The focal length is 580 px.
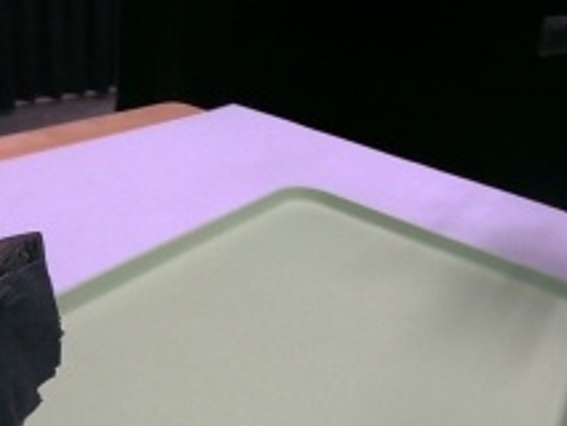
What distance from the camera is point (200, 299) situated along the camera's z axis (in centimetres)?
36.0

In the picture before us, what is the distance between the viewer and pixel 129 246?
16.07 inches

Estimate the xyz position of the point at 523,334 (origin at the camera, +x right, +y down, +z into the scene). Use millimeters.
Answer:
(159, 81, 380)

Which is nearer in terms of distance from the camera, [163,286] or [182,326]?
[182,326]

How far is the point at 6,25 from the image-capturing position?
2315 millimetres

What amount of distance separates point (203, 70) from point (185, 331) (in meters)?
1.123

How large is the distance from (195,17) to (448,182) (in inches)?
36.10

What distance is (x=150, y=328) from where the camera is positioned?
325 mm

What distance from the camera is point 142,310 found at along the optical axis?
34.1 centimetres

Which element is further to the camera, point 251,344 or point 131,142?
point 131,142

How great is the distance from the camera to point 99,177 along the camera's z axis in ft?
1.657

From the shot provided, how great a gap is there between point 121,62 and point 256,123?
3.285 feet

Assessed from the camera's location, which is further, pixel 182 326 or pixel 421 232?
pixel 421 232

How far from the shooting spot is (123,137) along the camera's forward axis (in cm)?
60.5

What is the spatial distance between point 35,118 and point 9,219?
2.250 meters

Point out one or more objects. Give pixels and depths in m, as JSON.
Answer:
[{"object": "tray", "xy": [318, 371], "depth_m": 0.316}]

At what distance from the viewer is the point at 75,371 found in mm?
286

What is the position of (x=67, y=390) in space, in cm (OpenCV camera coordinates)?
(-10.4, 8.5, 27.4)
